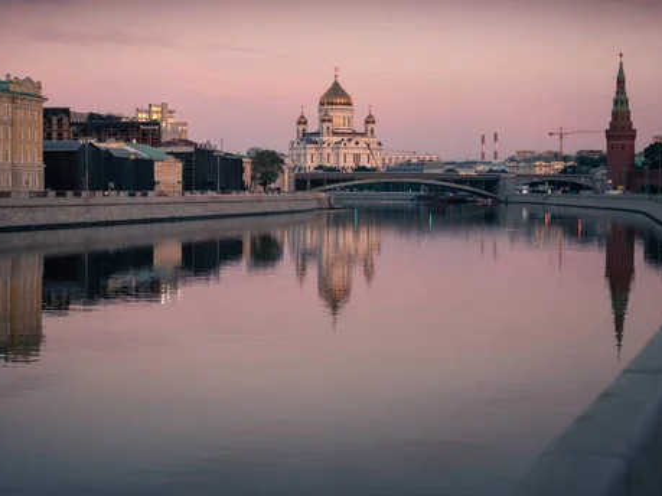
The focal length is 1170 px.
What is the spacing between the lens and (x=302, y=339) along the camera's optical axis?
2452cm

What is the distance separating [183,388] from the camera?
18269 mm

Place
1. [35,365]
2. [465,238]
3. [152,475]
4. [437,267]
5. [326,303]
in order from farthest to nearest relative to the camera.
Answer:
[465,238]
[437,267]
[326,303]
[35,365]
[152,475]

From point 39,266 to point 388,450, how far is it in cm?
3170

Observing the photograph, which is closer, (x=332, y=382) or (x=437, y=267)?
(x=332, y=382)

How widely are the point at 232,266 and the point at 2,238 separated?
18.0m

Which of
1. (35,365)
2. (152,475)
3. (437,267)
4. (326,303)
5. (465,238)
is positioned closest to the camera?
(152,475)

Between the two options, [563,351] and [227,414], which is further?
[563,351]

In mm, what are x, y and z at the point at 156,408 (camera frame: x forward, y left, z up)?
(16598, 2474, -2280)

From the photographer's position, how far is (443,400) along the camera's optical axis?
17315 mm

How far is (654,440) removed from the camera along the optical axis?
5847 mm

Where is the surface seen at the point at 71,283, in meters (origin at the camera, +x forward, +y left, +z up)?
(37.51, 8.31, -1.13)

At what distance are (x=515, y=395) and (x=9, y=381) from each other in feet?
26.7

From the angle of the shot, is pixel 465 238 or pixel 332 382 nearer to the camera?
pixel 332 382

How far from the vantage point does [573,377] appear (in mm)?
19655

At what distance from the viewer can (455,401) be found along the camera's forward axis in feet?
56.5

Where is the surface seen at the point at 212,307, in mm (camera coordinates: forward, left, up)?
(31214, 3154, -1597)

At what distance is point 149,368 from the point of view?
2043 cm

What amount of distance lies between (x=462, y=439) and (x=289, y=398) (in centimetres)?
356

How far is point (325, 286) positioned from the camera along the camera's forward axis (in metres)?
38.9

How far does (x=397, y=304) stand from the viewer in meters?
32.3

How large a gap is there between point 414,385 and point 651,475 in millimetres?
12803

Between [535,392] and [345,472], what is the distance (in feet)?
19.3
